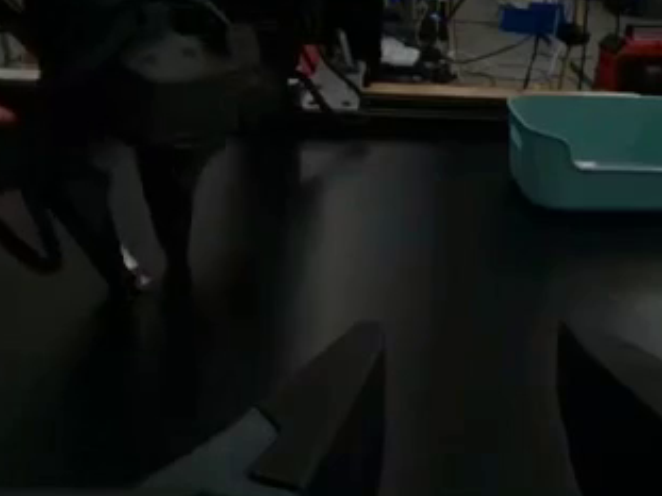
Operator: So how far away from us is the surface at (13,173) in this picture? (in inches)
Robot: Around 12.1 in
Operator: depth of the surface at (482,32)
(in inches)
Robot: Around 141.5 in
Operator: Range to the surface at (550,473)? (in inches)
Robot: Around 10.5 in
Operator: If I'm looking through this camera, how far away is the surface at (73,69)? (in inches)
Robot: Around 12.5 in
